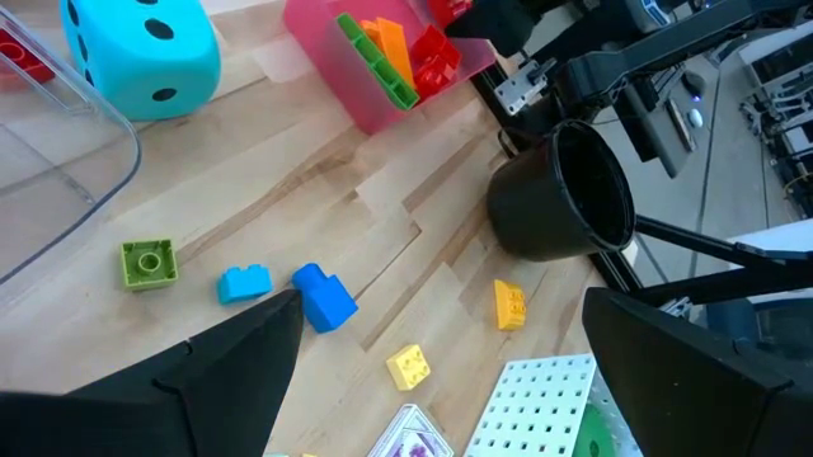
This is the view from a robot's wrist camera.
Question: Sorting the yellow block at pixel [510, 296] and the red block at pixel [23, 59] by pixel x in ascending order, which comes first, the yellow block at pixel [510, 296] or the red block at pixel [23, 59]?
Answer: the red block

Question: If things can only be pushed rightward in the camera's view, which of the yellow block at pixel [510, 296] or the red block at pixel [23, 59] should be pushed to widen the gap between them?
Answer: the yellow block

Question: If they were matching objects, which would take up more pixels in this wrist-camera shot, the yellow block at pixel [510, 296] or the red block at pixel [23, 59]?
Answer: the red block

